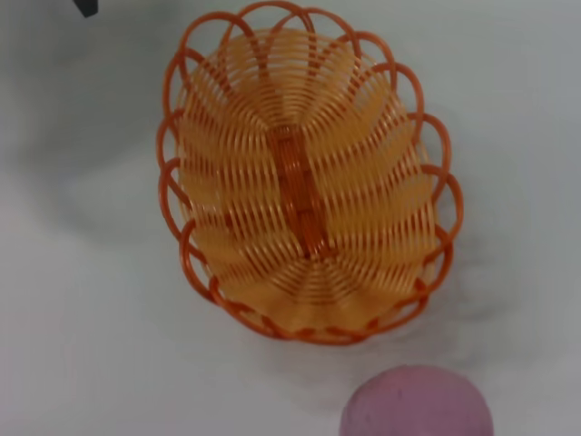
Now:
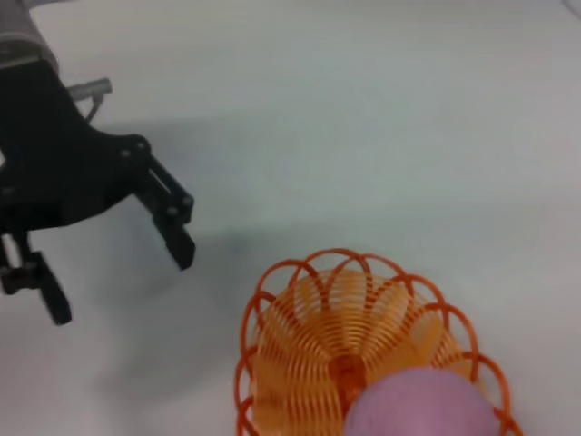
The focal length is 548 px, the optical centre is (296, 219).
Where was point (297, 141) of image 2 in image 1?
out of view
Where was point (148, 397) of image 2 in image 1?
[67, 168]
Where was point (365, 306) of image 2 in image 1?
[308, 73]
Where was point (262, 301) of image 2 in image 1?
[189, 60]
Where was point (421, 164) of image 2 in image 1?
out of view
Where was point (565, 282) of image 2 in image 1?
[526, 53]
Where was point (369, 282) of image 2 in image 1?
[313, 43]
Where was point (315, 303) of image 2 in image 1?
[252, 70]
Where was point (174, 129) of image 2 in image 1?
out of view
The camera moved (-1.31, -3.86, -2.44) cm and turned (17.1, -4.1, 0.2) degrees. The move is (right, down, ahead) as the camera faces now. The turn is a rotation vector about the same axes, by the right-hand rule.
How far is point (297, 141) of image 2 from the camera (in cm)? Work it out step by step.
In image 1: out of view, so can't triangulate
Depth ≈ 45.2 cm
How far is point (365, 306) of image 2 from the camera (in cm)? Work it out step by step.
In image 1: (308, 73)
Lens distortion: small
Without the rotation = (308, 73) rotated by (-17.1, 4.1, -0.2) degrees = (346, 240)
Shift in y = 240 - 306 = -66 px
Pixels from centre = 240 - 219 = 21 px
Depth = (focal length · move down - pixels from centre · move ahead) / shift = (548 · (-3.86) - 21 · (-2.44)) / (-66) = (-2115.28 - (-51.24)) / (-66) = -2064.04 / (-66) = 31.3 cm
